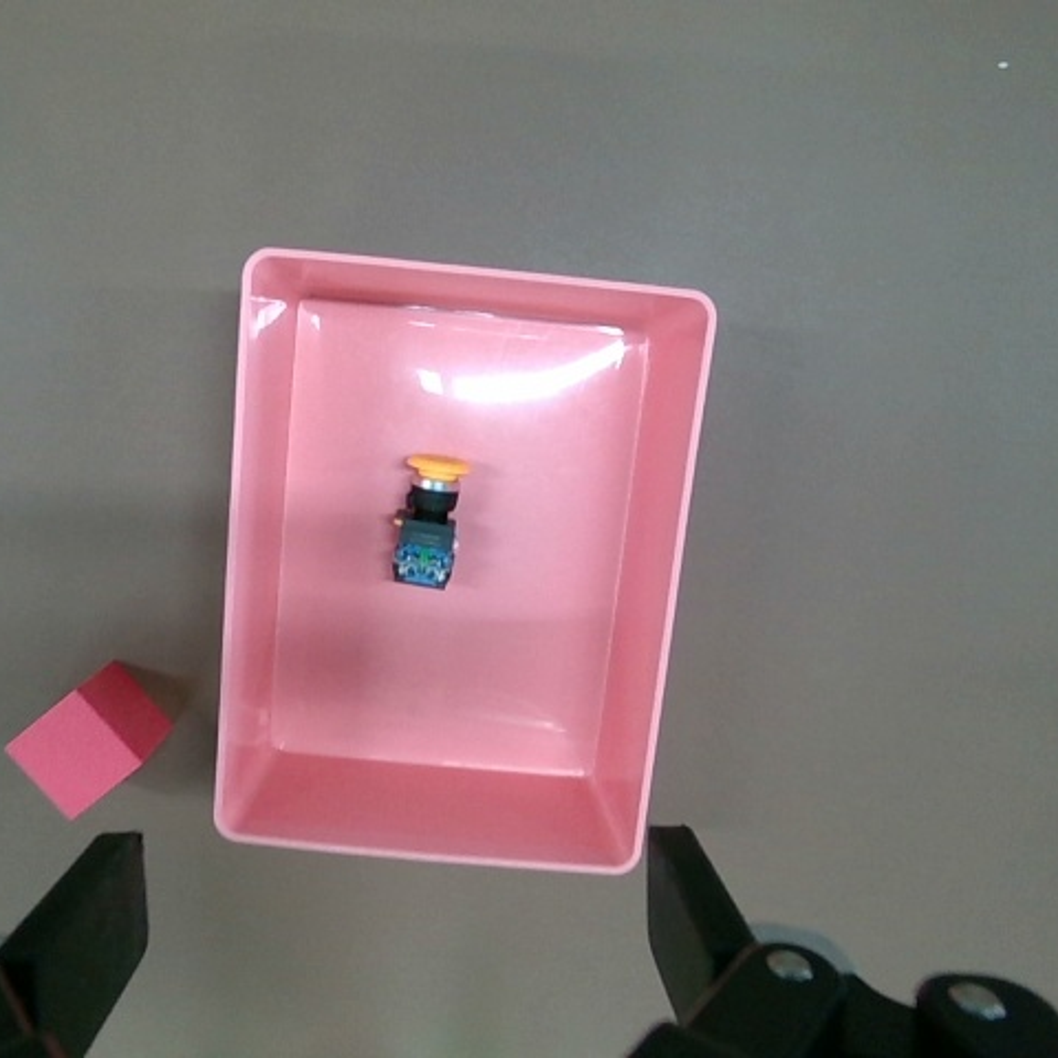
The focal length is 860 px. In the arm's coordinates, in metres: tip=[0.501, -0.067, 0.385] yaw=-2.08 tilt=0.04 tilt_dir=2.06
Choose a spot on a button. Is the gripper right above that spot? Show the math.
Button: pixel (430, 516)
Where the gripper would land: (440, 544)
Gap right in the image ≈ -0.006 m
Gap up in the image ≈ 0.016 m
Image right, in the arm's axes = (cos(yaw), sin(yaw)) = (cos(-2.08), sin(-2.08)) = (-0.487, -0.873)
Image up, in the arm's axes = (-sin(yaw), cos(yaw)) = (0.873, -0.487)
Move = gap right * image right + gap up * image up = -0.006 * (-0.487, -0.873) + 0.016 * (0.873, -0.487) = (0.017, -0.003) m
New position = tip + move = (0.501, -0.067) + (0.017, -0.003) = (0.518, -0.070) m
Length of the move = sqrt(0.017^2 + (-0.003)^2) = 0.017 m
Lined up (within 0.02 m)? 0.017 < 0.02, so yes
